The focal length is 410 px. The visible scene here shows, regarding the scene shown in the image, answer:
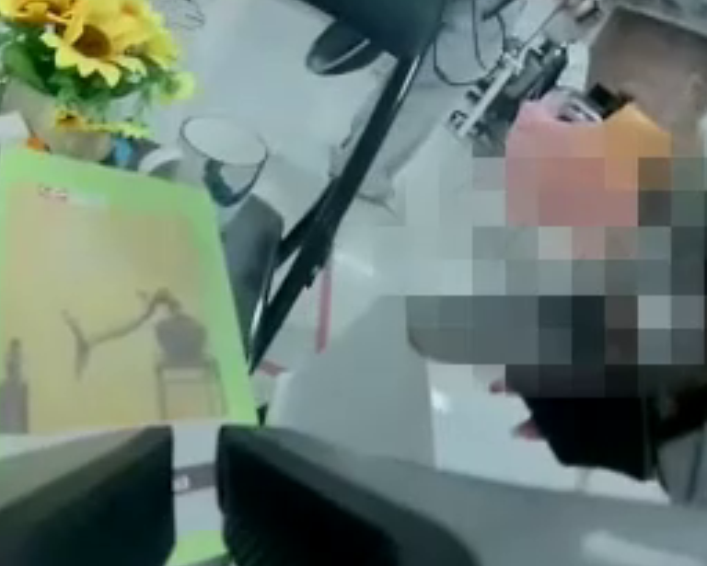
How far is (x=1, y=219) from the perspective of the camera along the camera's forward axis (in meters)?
0.170

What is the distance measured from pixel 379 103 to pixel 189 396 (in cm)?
29.8

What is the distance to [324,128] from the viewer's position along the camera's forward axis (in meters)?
1.920

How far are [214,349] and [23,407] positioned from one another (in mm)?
118

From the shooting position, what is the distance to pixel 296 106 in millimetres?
1931

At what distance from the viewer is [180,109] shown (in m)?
1.321

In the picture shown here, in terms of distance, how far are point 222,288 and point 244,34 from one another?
2.711m

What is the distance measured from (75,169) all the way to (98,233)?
0.048 meters

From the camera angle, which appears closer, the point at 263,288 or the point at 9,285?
the point at 9,285

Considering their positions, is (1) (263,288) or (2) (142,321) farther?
(1) (263,288)

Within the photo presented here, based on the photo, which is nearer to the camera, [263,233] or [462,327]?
[462,327]

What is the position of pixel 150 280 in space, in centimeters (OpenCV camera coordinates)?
(-12.1, 0.1, 23.4)

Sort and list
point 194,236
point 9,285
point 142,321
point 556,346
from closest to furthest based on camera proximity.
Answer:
point 556,346 → point 9,285 → point 142,321 → point 194,236

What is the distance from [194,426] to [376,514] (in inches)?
6.85

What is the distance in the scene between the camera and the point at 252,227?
17.02 inches

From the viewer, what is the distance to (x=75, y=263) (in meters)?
0.199

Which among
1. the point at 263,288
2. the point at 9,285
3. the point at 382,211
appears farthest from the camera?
the point at 382,211

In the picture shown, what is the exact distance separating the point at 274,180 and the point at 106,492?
53.45 inches

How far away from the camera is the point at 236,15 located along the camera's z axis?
263.1cm

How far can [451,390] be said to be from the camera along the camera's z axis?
1.366 feet

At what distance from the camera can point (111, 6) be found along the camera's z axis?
227 millimetres

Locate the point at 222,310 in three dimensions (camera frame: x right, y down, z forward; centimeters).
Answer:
(-8.4, 2.0, 26.6)

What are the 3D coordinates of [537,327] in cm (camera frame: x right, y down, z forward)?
(6.0, 1.5, 14.3)
